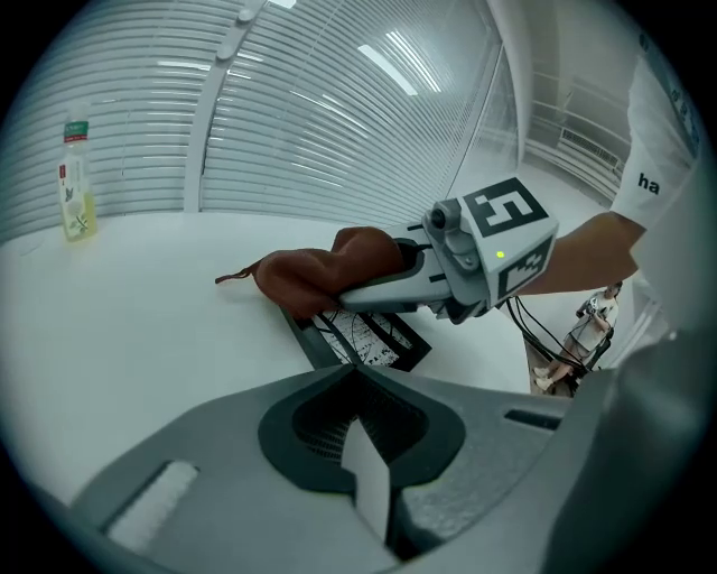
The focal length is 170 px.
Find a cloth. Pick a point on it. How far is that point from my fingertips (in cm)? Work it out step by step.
Where the fingertips would meet: pixel (370, 362), depth ≈ 11.0 cm
Cloth: pixel (305, 281), depth ≈ 15.0 cm
Forward = object depth - fingertip depth = 15.0 - 11.0 = 4.0 cm
Right of the fingertips ≈ -5.7 cm
Down from the fingertips ≈ -5.6 cm
Straight-line distance = sqrt(forward^2 + right^2 + down^2) = sqrt(4.0^2 + (-5.7)^2 + (-5.6)^2) = 8.9 cm
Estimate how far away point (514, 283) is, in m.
0.108
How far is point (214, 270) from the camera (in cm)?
16.2
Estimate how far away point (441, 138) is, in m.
0.566
